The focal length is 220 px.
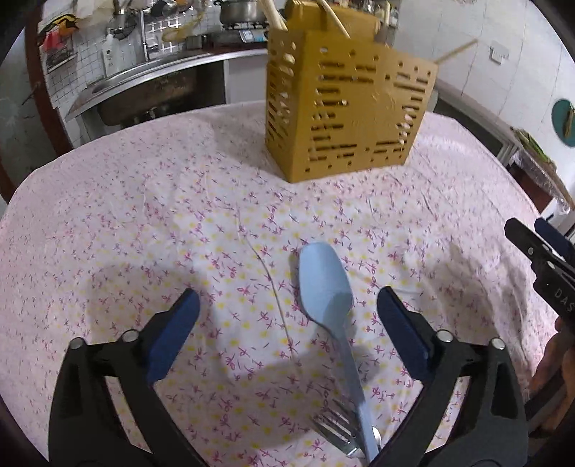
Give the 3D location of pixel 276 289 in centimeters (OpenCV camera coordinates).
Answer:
(-0.7, 3.7, 13.4)

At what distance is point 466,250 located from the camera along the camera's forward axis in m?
0.161

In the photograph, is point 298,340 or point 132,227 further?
point 132,227

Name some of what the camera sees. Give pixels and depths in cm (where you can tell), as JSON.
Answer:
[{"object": "metal fork", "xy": [338, 429]}, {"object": "tablecloth", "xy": [144, 216], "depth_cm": 15.8}, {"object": "yellow holder", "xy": [345, 101], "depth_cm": 14.7}]

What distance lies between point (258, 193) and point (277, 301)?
0.093 meters

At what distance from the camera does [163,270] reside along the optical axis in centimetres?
13.4

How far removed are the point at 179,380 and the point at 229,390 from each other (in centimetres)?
3.0

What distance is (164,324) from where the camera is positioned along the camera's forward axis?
7.1 cm

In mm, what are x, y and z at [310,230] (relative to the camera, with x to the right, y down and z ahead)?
(17, 2, 163)

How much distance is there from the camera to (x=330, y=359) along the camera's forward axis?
0.110 meters

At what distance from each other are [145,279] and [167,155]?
5.68 inches

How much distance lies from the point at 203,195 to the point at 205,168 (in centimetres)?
3.8

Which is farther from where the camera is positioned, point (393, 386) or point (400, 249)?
point (400, 249)

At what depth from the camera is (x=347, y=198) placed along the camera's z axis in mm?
188

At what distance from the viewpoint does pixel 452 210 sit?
7.55 inches

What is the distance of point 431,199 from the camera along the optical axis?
0.198 metres

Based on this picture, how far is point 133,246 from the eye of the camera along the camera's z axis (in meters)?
0.142

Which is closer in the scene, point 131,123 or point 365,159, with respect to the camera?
point 365,159
